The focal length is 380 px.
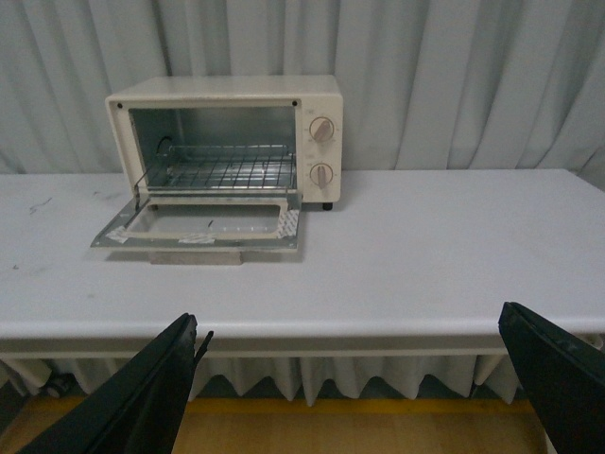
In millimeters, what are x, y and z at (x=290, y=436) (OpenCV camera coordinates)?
(-35, 577, 1053)

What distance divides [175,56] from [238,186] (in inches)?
11.56

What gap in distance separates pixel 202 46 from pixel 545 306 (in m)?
0.70

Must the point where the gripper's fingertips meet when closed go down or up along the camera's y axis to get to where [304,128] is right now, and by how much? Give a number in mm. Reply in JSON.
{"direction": "up", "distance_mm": 181}

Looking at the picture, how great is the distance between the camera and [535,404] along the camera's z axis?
8.6 cm

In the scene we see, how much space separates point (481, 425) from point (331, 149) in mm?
962

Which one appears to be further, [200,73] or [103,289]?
[200,73]

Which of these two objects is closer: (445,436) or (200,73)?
(200,73)

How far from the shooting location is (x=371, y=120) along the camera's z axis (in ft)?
2.50

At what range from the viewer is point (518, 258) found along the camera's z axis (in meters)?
0.56

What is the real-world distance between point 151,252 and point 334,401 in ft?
2.72

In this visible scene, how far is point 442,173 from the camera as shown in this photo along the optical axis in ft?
2.71

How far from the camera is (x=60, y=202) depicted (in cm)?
72.5

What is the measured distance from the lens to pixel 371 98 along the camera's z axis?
0.74 m

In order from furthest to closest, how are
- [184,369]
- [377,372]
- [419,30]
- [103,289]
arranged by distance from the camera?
[377,372], [419,30], [103,289], [184,369]

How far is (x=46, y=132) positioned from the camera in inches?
31.35

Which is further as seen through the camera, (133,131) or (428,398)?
(428,398)

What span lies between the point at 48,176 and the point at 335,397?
97.5 cm

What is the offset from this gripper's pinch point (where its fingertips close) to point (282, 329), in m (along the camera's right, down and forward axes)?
(-0.033, 0.093, 0.345)

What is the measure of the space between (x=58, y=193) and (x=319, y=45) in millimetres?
597

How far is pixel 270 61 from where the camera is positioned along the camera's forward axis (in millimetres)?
709

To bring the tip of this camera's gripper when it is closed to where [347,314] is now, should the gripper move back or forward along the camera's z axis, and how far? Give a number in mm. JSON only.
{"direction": "forward", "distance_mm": 355}

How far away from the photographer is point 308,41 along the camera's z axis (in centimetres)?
69.2

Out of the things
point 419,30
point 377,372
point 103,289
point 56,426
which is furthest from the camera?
point 377,372

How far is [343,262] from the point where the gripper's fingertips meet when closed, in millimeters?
457

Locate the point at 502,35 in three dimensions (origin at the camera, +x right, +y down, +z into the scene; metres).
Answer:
(0.369, -0.363, 0.690)

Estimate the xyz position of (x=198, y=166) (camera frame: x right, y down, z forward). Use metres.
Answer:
(-0.207, -0.127, 0.739)
